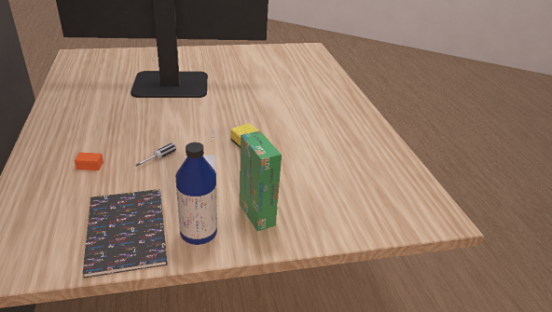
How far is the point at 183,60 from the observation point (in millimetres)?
1502

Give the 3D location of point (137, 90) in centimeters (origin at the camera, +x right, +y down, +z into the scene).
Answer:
(-40.3, -19.0, 127.4)

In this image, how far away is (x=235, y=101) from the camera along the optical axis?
128.0 cm

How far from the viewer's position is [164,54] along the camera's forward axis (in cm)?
125.0

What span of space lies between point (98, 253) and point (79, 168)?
278mm

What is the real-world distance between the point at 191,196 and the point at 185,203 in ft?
0.079

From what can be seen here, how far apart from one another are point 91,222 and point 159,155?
0.776 ft

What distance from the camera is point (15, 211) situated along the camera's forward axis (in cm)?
84.9

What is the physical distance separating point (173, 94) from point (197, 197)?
0.600 m

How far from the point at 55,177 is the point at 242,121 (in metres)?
0.477

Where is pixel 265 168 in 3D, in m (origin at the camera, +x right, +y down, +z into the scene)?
(-0.019, 0.021, 0.767)

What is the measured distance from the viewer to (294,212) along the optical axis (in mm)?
900

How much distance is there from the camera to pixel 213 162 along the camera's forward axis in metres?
1.018

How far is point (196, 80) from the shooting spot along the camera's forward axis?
1.354 meters

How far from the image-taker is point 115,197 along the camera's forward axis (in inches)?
34.90

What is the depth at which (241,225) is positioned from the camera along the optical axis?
0.859 m

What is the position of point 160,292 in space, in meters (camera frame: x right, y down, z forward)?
(-0.400, 0.475, 1.534)
